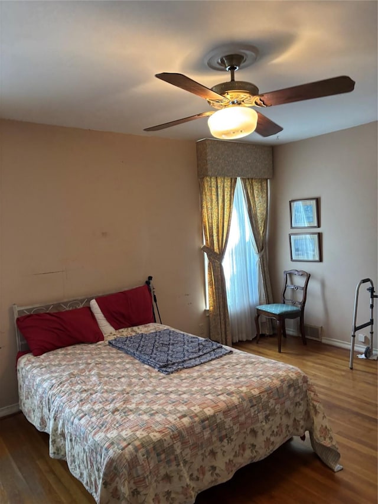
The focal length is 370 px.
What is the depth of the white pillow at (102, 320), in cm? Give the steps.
Endpoints: (92, 298), (110, 336)
Physical size: about 40.4 cm
Apparent size = sqrt((110 - 92)^2 + (336 - 298)^2) = 42 px
Distance from the camera = focal length * physical size / apparent size = 370 * 40.4 / 42 = 355.9 cm
